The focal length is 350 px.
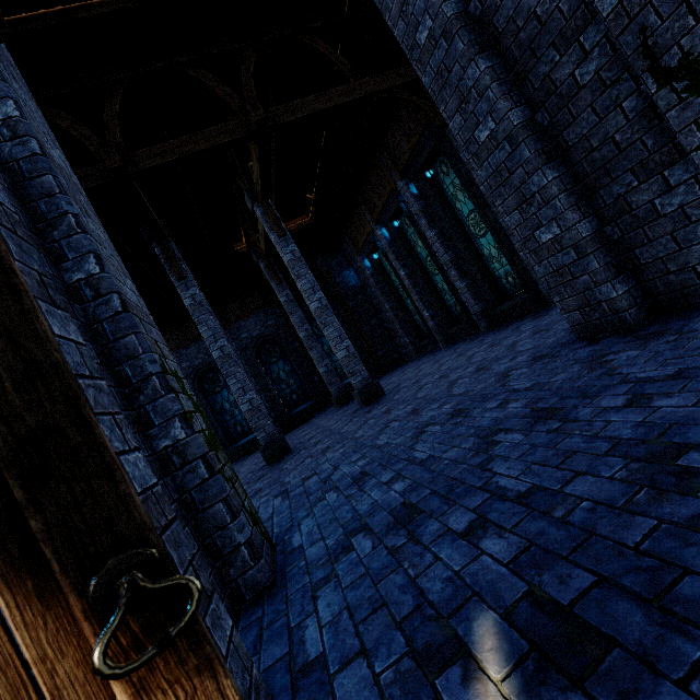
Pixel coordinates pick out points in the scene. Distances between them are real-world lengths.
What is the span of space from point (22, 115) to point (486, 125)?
4668 mm

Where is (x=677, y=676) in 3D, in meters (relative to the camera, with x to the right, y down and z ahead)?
(0.91, 0.90, 0.97)

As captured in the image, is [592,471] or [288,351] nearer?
[592,471]

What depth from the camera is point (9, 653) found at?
1.64 feet

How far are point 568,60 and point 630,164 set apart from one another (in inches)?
47.6

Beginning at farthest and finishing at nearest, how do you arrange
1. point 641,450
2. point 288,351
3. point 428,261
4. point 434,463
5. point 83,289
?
1. point 288,351
2. point 428,261
3. point 434,463
4. point 83,289
5. point 641,450

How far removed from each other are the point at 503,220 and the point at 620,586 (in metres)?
8.97

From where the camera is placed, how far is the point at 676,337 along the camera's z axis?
3100mm

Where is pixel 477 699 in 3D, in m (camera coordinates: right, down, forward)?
(0.43, 1.18, 1.19)

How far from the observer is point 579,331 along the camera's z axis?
4.54 meters

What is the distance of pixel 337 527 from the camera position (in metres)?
3.13

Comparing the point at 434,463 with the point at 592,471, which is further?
the point at 434,463

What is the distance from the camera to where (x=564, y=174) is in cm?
397

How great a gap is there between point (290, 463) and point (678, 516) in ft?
23.3

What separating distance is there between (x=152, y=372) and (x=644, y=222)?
16.0ft

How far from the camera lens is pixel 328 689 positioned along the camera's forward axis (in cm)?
155

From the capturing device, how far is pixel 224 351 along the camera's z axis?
9469 mm

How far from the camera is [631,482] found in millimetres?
1744

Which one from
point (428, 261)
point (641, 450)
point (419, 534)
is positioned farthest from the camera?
point (428, 261)

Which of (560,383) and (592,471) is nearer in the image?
(592,471)

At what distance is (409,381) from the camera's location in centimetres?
1014

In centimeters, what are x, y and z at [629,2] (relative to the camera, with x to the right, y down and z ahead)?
(217, -270, 272)

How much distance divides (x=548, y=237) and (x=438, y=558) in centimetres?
393
